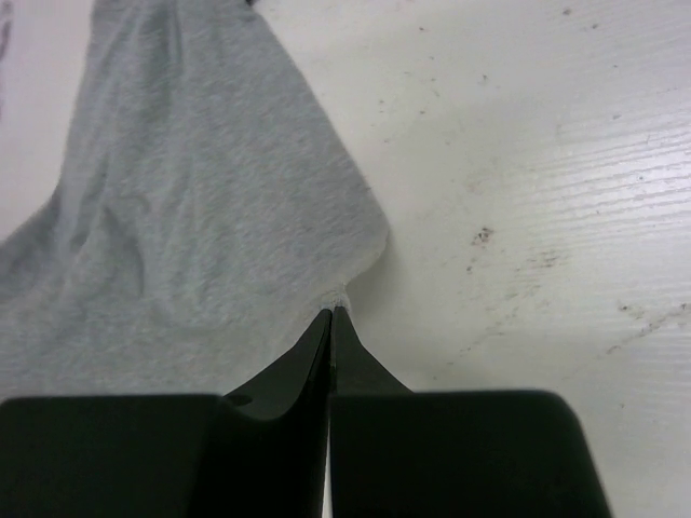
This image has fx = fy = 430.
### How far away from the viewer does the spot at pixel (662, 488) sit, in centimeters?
17.0 centimeters

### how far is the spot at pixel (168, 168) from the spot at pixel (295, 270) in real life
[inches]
6.0 inches

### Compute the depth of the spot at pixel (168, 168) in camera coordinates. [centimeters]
34.1 centimeters

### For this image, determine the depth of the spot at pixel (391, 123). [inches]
9.4 inches

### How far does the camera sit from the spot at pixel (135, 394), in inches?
13.7 inches

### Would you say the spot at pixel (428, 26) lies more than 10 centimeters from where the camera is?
yep

